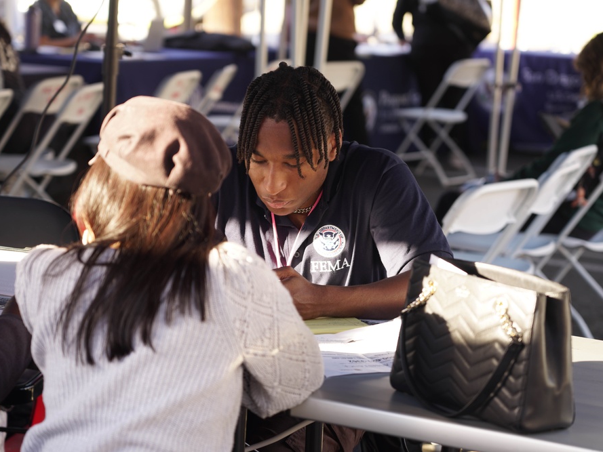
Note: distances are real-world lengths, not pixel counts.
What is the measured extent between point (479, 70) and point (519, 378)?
6477 mm

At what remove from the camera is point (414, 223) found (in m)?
1.87

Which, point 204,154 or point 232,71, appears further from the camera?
point 232,71

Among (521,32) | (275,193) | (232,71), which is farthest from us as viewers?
(521,32)

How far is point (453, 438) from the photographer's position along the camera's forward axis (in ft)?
4.09

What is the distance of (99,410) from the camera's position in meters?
1.16

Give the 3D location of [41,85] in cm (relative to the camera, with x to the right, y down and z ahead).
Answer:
(-139, -75, 450)

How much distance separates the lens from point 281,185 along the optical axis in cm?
183

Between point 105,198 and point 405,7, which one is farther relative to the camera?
point 405,7

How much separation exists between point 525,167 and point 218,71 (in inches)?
112

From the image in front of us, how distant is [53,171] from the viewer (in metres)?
4.60

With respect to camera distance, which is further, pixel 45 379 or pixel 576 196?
pixel 576 196

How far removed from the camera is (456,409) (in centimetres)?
128

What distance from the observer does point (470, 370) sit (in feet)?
4.11

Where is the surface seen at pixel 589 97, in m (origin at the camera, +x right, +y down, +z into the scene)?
(1.34, -0.60, 3.94)

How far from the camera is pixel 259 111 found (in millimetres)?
1831

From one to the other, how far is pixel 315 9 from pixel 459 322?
16.2ft

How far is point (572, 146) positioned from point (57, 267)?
9.94 ft

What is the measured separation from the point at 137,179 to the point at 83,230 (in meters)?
0.24

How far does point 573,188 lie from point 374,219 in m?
2.14

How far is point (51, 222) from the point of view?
216 centimetres

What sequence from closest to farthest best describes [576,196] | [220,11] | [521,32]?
[576,196] < [220,11] < [521,32]

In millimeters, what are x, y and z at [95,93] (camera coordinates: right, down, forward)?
(-1136, -732, 4641)
